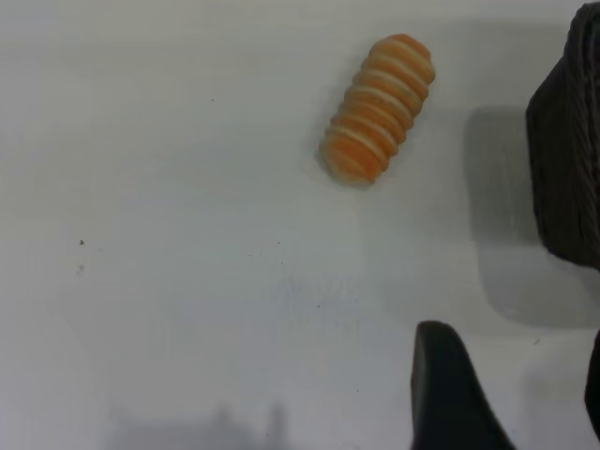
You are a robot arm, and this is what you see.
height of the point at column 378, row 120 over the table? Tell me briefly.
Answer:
It's 1.7 inches up.
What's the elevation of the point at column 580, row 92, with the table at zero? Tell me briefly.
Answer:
It's 6.0 inches up.
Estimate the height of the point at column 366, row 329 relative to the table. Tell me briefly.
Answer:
Its height is 0.0 inches.
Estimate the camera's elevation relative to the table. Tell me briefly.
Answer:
It's 18.0 inches up.
